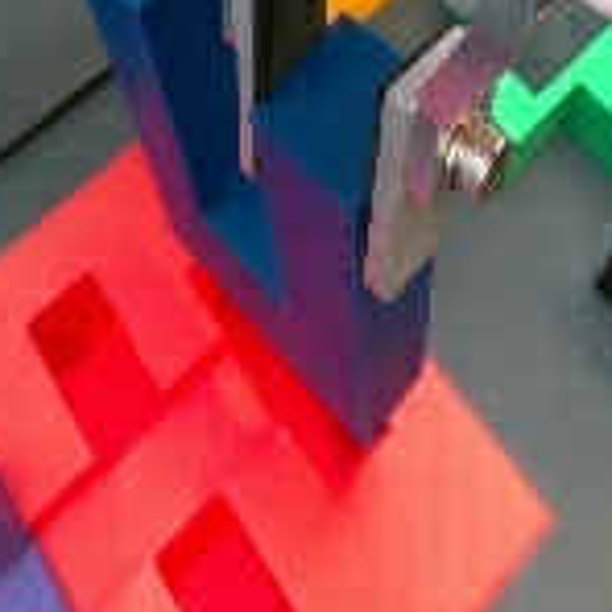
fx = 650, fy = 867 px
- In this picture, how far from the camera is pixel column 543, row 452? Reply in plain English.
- Estimated at 12.8 in.
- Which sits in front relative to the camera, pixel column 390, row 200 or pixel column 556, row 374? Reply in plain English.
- It's pixel column 390, row 200.
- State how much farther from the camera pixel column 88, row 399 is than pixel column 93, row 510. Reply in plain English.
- My estimate is 2.0 in.
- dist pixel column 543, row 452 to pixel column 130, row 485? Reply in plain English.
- approx 7.9 in
